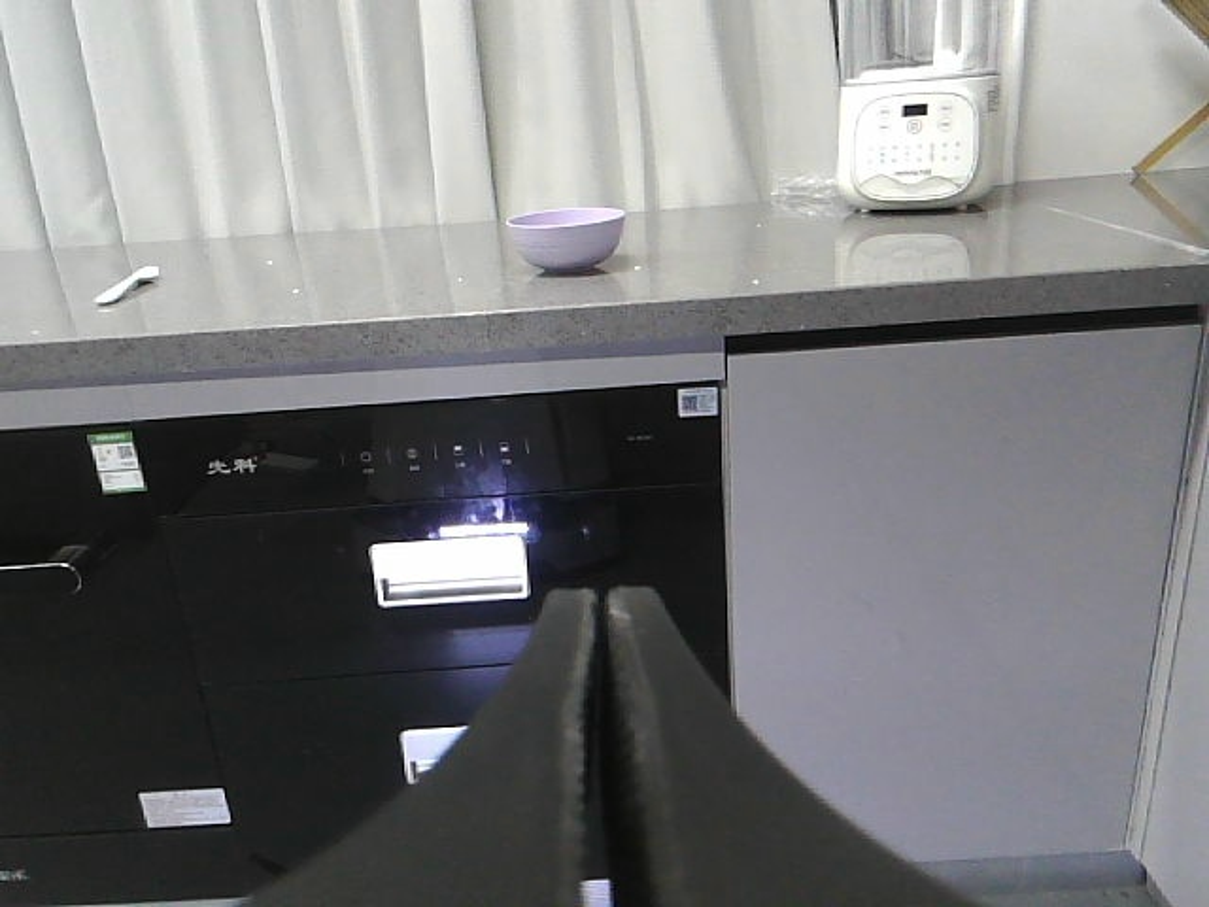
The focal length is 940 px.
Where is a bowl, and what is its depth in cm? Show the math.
Pixel: (563, 240)
Opposite edges: (512, 239), (618, 239)
Size in pixels = 618 - 512 = 106 px
Physical size ≈ 11.4 cm
Distance = focal length * physical size / size in pixels = 940 * 11.4 / 106 = 101.1 cm
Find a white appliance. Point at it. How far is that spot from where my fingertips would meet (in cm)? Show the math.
Where the fingertips would meet: pixel (604, 662), depth ≈ 12.0 cm
White appliance: pixel (920, 123), depth ≈ 118.9 cm
Forward = object depth - fingertip depth = 118.9 - 12.0 = 106.9 cm
Right of the fingertips ≈ 39.8 cm
Down from the fingertips ≈ -41.2 cm
Total distance = sqrt(forward^2 + right^2 + down^2) = sqrt(106.9^2 + 39.8^2 + (-41.2)^2) = 121.3 cm
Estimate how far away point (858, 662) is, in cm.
104.9
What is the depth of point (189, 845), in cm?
114.7
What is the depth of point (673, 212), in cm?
144.3
